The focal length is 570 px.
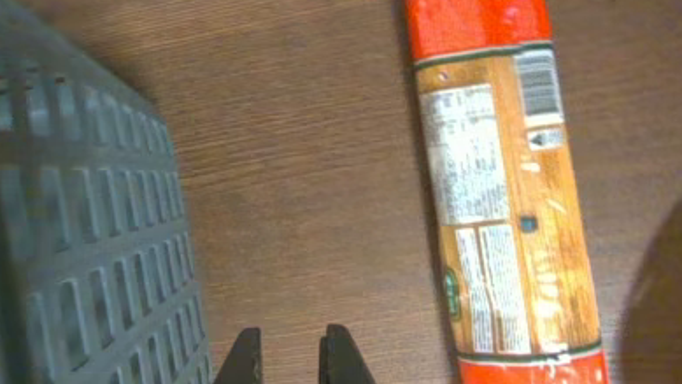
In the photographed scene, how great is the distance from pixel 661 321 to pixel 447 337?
0.132 meters

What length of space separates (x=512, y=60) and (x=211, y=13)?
19.9cm

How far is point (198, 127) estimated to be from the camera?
0.379 metres

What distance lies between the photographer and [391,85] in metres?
0.374

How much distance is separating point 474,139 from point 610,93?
0.102m

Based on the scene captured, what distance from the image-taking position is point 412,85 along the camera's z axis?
1.227 feet

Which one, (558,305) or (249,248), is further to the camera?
(249,248)

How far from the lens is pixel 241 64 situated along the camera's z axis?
377 millimetres

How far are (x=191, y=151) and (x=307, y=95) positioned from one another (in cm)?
8.7

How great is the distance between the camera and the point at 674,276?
0.373 m

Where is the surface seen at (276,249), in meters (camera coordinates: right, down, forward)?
(-0.044, 0.038, 0.380)

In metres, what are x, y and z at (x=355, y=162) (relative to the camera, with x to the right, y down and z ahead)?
(0.009, -0.020, 0.376)

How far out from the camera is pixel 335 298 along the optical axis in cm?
38.0

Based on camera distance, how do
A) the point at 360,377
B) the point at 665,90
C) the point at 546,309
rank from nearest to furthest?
the point at 360,377
the point at 546,309
the point at 665,90

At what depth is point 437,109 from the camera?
347mm

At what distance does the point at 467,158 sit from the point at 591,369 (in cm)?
14.0

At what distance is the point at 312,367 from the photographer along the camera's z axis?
1.254 feet

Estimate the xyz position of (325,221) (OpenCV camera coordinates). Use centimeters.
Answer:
(-1.1, 1.9, 37.8)

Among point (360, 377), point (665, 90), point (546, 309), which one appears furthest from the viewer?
point (665, 90)

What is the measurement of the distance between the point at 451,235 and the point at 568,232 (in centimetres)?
6.7

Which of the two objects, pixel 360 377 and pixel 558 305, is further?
pixel 558 305

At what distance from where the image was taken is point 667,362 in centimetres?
37.5

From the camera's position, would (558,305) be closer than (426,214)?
Yes
